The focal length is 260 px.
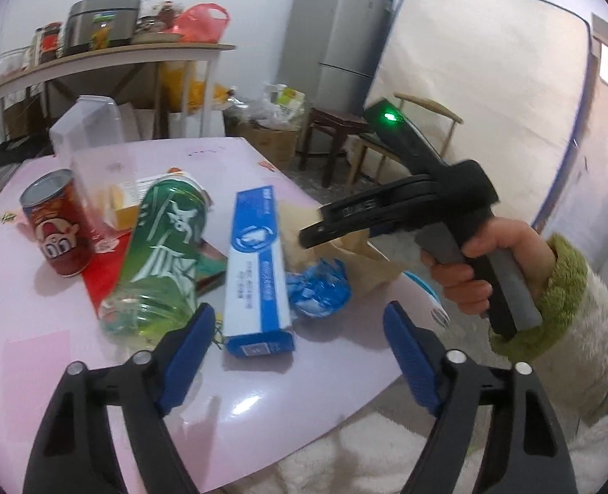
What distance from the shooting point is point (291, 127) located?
1575 mm

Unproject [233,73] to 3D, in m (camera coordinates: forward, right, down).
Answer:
(1.756, -0.586, -1.443)

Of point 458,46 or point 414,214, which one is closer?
point 414,214

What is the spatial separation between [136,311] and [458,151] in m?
1.715

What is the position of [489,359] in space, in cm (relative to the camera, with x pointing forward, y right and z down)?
(77.4, 74.6, 45.7)

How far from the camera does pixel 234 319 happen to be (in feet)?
0.547

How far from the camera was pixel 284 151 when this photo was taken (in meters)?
1.596

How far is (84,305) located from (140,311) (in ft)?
0.380

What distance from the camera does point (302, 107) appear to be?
1.672m

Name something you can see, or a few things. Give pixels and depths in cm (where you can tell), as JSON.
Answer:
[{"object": "blue toothpaste box", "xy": [255, 266], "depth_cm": 20.4}, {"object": "red can", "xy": [56, 224]}, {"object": "green plastic bottle", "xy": [164, 257], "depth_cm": 15.5}, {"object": "pink table", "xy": [249, 401], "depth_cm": 15.3}, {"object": "shelf", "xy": [101, 54]}, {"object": "clear plastic container", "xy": [88, 140]}]

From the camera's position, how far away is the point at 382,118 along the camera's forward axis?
0.183 meters

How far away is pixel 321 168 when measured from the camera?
1.832 meters

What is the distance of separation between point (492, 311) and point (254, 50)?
2.372 meters

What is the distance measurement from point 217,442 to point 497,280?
0.223m

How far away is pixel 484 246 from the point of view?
15.0 centimetres

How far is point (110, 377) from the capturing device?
5.9 centimetres

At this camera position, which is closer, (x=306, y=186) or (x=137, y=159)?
(x=137, y=159)
